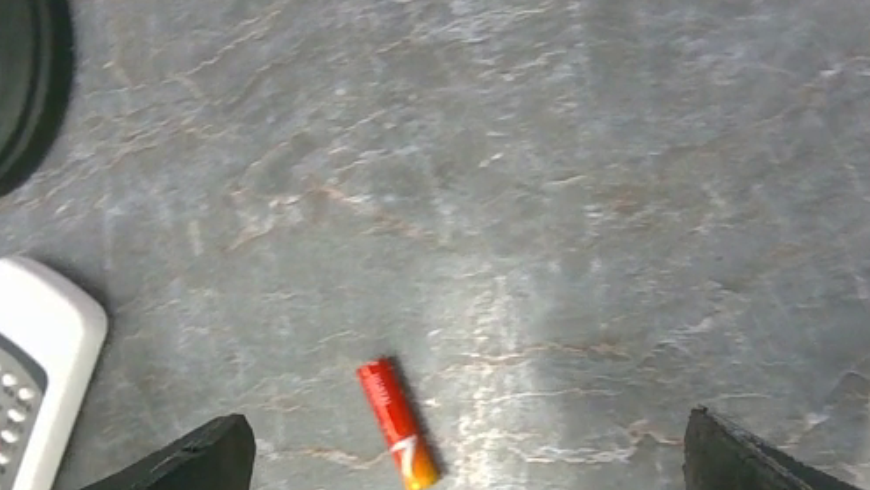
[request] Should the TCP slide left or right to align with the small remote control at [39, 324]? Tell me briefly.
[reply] Pretty sure it's left.
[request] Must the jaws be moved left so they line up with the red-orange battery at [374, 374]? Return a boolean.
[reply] true
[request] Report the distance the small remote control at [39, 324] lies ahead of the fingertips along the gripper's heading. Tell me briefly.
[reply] About 10.0 centimetres.
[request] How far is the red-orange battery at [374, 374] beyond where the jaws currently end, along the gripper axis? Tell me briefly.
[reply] Still 6.2 centimetres.
